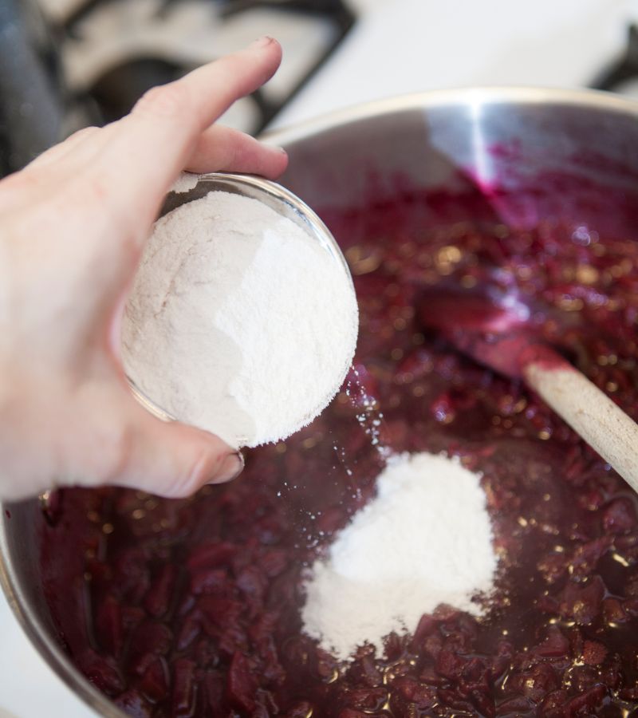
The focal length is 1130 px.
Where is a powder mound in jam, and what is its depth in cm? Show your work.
Position in the image: (403, 557)
Opposite edges: (320, 645), (478, 475)
Apparent size = sqrt((478 - 320)^2 + (645 - 475)^2) = 232 px
Physical size: about 8.7 cm
Depth = focal length * physical size / apparent size = 1130 * 8.7 / 232 = 42.4 cm
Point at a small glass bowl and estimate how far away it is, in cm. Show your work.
Position in the image: (268, 199)
Opposite edges: (129, 383), (280, 184)
Apparent size = sqrt((280 - 129)^2 + (383 - 184)^2) = 250 px
Physical size: about 8.6 cm
Depth = focal length * physical size / apparent size = 1130 * 8.6 / 250 = 38.9 cm
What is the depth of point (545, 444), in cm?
47.1
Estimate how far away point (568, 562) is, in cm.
43.3
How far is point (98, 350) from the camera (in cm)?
30.5
